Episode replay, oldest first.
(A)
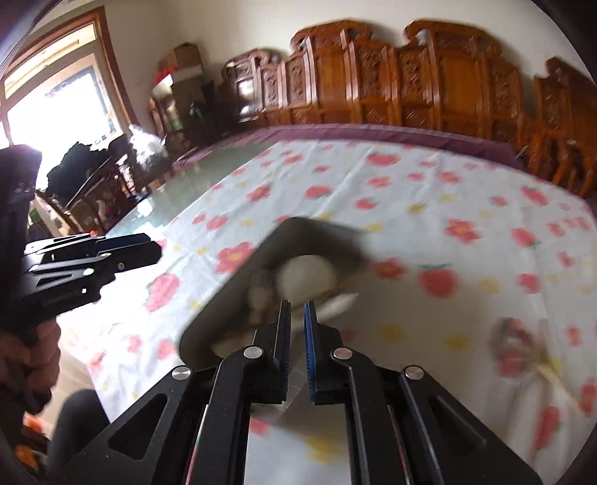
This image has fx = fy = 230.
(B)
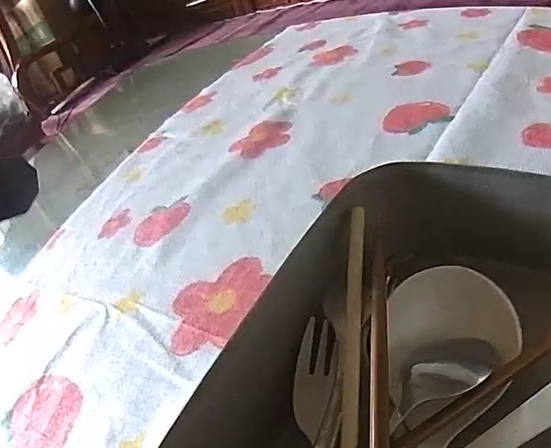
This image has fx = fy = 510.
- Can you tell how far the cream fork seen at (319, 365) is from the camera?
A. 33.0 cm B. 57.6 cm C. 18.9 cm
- C
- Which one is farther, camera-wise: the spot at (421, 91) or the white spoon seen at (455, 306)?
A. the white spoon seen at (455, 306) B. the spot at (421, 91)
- B
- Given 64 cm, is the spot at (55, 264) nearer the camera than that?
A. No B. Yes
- B
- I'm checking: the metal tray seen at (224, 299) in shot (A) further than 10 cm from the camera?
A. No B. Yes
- B
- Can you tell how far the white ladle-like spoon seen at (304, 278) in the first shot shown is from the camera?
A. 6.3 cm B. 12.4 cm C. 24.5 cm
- C
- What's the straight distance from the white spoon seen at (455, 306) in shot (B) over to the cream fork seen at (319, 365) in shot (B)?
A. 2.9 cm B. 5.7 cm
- B
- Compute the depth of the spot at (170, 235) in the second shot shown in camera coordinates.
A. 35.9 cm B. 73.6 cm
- A
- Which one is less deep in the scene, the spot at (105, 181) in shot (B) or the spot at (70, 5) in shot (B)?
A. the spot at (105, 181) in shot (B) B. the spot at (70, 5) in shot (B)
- A
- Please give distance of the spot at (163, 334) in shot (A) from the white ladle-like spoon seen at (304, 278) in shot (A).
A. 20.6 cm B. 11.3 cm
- A
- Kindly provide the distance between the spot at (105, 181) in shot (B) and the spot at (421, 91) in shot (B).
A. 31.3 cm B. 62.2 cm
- A
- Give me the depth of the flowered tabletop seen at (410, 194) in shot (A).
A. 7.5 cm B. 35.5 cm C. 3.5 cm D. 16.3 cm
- B
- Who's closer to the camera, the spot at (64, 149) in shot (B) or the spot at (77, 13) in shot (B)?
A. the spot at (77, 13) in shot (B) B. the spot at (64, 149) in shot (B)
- B
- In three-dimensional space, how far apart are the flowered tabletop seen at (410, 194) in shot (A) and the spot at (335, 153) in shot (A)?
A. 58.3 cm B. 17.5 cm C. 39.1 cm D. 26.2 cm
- D
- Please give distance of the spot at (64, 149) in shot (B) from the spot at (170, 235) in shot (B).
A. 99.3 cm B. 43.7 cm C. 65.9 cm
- B
